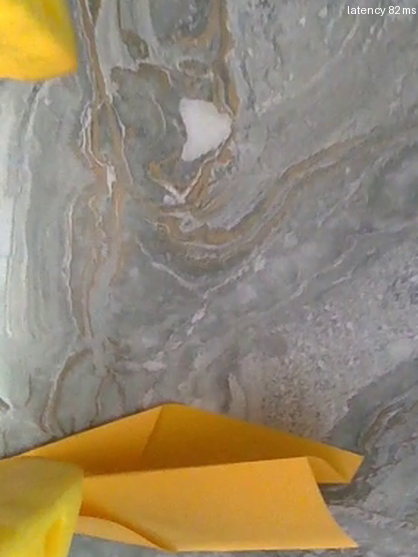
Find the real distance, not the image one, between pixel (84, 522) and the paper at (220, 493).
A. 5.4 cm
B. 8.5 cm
B
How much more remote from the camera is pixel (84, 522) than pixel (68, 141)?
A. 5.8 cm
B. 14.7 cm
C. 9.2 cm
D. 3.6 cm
C
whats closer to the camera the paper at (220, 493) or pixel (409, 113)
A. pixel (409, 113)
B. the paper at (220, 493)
A
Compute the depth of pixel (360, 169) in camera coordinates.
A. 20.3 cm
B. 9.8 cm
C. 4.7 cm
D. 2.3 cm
A
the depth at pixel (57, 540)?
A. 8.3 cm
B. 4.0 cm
A
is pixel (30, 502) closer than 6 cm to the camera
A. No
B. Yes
A
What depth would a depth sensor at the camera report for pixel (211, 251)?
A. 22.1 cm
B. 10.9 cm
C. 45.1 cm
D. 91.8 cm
A
